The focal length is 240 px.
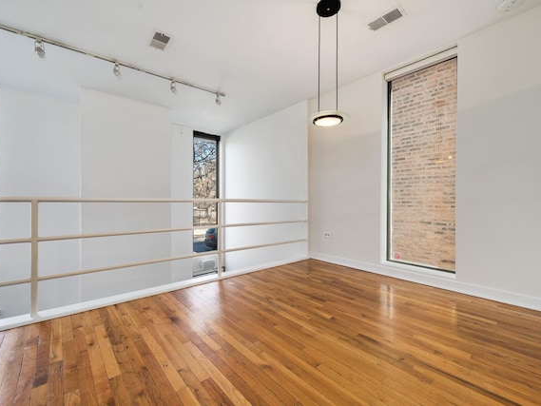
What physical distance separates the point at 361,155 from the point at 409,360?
7.95ft

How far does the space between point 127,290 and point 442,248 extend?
162 inches

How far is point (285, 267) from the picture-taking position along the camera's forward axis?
323 centimetres

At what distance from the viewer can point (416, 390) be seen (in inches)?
45.3

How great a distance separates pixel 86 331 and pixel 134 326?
30cm

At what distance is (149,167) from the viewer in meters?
3.69

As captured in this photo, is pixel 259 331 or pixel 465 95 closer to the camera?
pixel 259 331

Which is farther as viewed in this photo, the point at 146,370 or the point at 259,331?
the point at 259,331

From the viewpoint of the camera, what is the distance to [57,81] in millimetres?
2903

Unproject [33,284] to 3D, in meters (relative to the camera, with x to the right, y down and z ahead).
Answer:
(-1.70, 0.59, 1.61)

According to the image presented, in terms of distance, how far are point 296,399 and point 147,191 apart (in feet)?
11.5

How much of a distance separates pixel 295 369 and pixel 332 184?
8.77ft

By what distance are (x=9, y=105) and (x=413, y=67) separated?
5.20 metres

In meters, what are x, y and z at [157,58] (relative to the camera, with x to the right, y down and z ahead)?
(-1.28, -1.62, 2.60)

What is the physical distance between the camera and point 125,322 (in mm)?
1677

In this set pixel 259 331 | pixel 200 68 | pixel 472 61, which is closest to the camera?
pixel 259 331

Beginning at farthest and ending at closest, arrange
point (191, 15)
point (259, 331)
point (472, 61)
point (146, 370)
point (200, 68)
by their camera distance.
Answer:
point (200, 68), point (472, 61), point (191, 15), point (259, 331), point (146, 370)

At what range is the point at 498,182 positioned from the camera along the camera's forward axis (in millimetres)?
2232

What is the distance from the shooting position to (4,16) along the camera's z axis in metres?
1.89

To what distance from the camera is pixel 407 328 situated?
1.71 m

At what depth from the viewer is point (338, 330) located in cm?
166

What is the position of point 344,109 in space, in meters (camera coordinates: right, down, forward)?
(1.04, -1.32, 3.42)

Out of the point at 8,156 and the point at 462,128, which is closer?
the point at 462,128
